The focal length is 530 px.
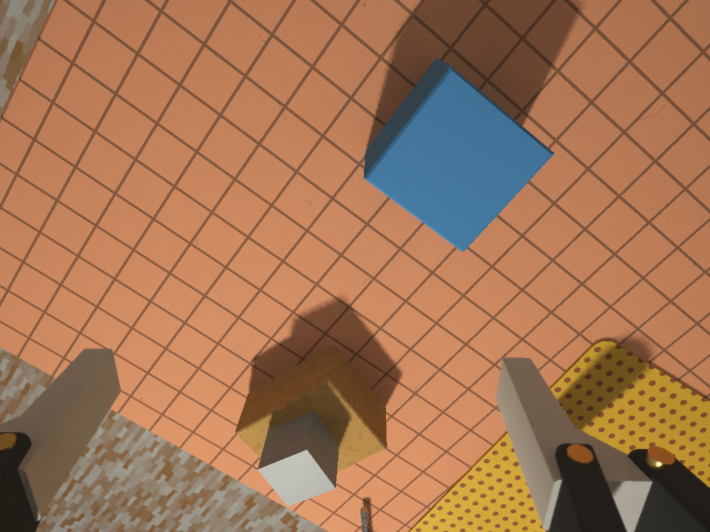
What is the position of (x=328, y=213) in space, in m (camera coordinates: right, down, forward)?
(-0.013, -0.026, 0.264)

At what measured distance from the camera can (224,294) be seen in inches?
11.23

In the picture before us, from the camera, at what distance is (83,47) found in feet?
0.773

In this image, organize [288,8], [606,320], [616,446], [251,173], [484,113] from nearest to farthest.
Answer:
[484,113], [288,8], [251,173], [606,320], [616,446]

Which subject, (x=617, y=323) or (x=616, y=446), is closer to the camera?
(x=617, y=323)

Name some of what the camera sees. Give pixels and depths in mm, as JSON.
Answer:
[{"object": "cube", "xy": [453, 156], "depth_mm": 199}, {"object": "block", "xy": [300, 459], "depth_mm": 250}, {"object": "box", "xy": [328, 400], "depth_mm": 270}, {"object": "bolt", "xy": [364, 520], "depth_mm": 341}]

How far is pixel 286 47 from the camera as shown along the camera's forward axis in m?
0.233

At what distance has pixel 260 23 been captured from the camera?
0.229 m

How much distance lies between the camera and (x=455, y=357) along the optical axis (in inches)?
11.69

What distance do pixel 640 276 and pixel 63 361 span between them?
1.055ft

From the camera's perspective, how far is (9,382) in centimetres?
112.1

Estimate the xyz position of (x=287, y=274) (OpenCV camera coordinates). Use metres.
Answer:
(-0.035, 0.004, 0.279)

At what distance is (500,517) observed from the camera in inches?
13.57

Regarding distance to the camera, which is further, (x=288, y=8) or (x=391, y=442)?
(x=391, y=442)

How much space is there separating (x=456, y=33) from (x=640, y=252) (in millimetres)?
142

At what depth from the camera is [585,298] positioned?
279mm

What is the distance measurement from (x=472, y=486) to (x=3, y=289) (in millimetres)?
297

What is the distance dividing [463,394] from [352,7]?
0.212m
